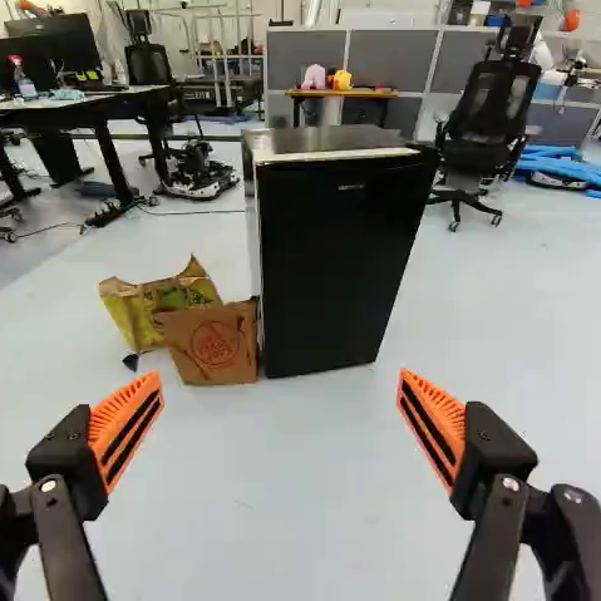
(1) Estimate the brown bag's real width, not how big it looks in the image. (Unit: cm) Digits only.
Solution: 32.1
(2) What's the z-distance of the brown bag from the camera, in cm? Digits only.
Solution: 108.7
